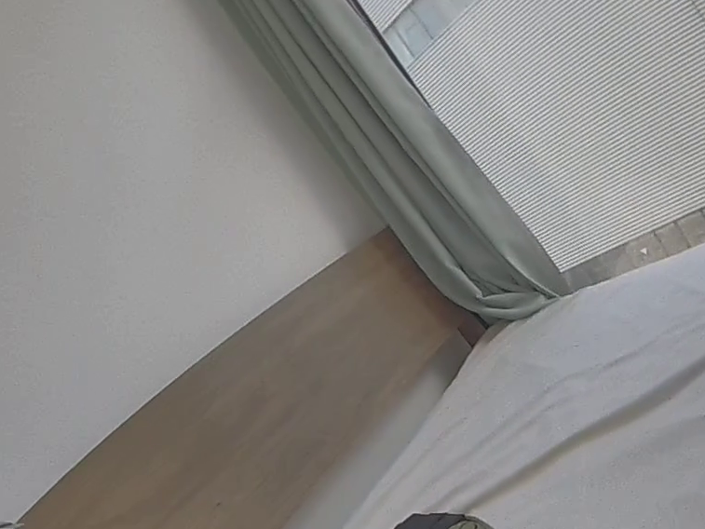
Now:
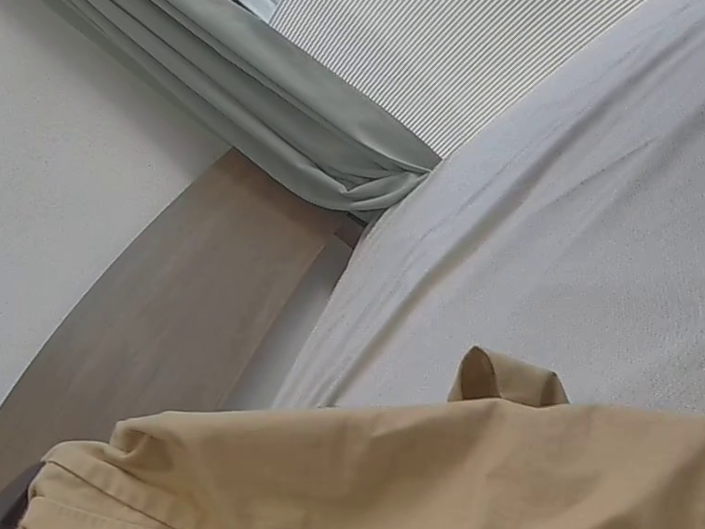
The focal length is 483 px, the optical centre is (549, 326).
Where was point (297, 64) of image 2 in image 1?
[467, 176]
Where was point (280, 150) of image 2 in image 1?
[433, 246]
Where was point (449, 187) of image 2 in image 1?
[586, 333]
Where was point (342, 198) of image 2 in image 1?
[475, 302]
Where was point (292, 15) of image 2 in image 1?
[470, 127]
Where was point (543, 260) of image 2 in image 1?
[695, 468]
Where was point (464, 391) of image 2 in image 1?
out of view
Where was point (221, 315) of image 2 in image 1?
[351, 381]
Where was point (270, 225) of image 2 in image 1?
[407, 308]
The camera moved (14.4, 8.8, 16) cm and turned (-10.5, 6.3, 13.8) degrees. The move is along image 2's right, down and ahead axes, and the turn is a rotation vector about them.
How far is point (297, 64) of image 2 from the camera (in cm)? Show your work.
Same point in image 1: (467, 176)
Lens distortion: too large to triangulate
Estimated depth ≈ 106.7 cm
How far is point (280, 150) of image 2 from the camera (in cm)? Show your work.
Same point in image 1: (433, 246)
Lens distortion: too large to triangulate
Estimated depth ≈ 114.3 cm
